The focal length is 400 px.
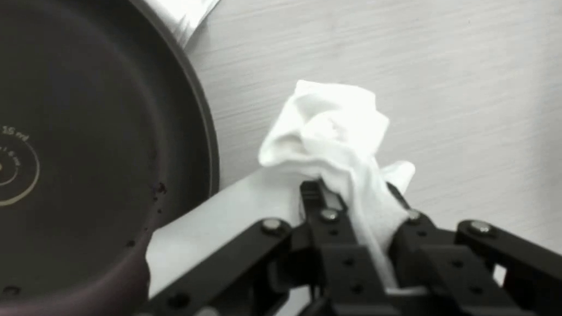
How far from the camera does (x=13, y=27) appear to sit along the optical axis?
0.262 metres

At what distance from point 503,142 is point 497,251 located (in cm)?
32.4

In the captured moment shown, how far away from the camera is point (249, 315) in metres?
0.105

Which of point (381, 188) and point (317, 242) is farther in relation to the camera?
point (381, 188)

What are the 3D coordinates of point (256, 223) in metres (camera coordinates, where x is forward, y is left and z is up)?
(0.122, 0.007, -0.020)

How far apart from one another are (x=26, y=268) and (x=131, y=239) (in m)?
0.079

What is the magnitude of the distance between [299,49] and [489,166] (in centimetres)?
22.3

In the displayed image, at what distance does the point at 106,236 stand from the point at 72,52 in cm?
14.1

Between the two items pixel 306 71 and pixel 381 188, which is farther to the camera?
pixel 306 71

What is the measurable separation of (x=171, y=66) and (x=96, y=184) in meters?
0.116

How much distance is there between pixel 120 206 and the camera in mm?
313

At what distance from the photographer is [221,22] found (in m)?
0.308

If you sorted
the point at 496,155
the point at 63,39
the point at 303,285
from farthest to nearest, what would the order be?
the point at 496,155
the point at 63,39
the point at 303,285

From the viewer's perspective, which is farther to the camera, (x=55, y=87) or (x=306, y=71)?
(x=306, y=71)

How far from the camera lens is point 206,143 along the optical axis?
0.276 meters

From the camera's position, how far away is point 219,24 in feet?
1.012

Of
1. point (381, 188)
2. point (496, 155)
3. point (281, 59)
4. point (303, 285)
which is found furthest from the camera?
point (496, 155)

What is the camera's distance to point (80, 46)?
27.8 cm

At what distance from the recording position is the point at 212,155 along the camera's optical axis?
0.906 feet

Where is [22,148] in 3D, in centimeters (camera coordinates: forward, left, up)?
(29.0, 19.1, 0.7)

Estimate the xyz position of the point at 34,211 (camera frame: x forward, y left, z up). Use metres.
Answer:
(0.300, 0.187, -0.040)

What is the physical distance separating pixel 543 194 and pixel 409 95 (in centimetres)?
18.8

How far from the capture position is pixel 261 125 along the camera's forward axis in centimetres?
33.4
